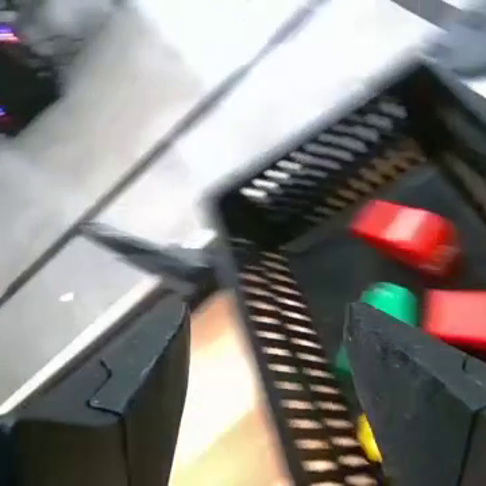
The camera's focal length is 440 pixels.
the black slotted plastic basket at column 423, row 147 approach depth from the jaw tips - 10.9 centimeters
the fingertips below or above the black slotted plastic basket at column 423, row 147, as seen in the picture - below
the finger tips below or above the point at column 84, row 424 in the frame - above
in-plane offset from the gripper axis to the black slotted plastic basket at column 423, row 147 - right by 7.8 centimeters and up by 2.6 centimeters
